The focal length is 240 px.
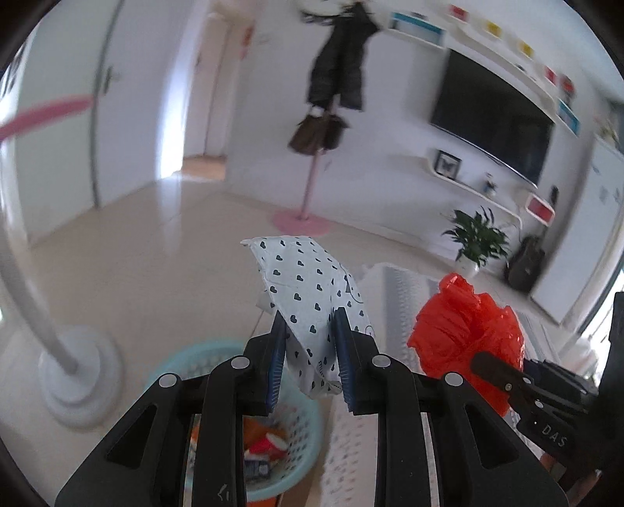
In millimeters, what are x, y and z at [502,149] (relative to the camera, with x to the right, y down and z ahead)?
(1365, -772, 1187)

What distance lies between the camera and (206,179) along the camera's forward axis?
80.98 inches

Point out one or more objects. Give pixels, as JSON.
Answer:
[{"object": "basket", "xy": [281, 429]}, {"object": "wrapper", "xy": [308, 300]}]

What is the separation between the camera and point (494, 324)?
0.469 feet

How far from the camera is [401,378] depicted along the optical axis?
0.068 m

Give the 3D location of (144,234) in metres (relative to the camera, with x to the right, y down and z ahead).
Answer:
(-0.939, -0.127, 1.108)

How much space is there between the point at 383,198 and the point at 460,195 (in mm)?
605

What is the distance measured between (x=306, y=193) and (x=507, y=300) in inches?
68.79

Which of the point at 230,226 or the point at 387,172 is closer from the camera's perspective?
the point at 230,226

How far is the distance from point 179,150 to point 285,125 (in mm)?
1351

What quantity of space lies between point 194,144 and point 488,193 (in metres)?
3.223

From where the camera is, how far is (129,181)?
1.450m

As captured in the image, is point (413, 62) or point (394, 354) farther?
point (413, 62)

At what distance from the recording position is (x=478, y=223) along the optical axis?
1.324 meters

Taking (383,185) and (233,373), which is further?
(383,185)

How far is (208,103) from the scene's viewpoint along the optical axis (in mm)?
2477

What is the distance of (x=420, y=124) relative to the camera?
1.316 meters

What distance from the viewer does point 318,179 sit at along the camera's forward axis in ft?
5.400
